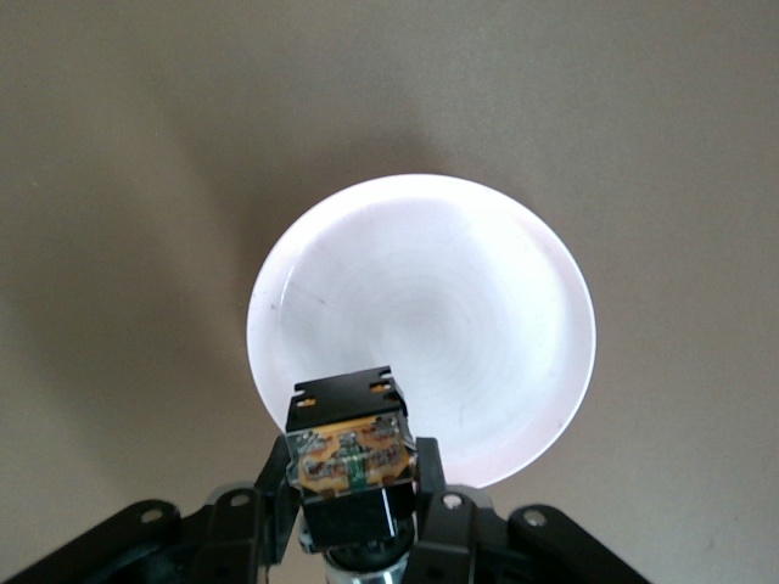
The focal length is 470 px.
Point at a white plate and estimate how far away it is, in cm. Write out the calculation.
Location: (429, 276)
Endpoints: (261, 267), (590, 374)
Size in the image = sqrt((590 - 261)^2 + (374 - 267)^2) = 346 px
Physical size: about 18.1 cm
Distance from the camera = focal length * physical size / size in the image = 470 * 18.1 / 346 = 24.6 cm
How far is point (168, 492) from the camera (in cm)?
31.0
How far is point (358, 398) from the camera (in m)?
0.142
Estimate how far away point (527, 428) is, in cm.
26.5
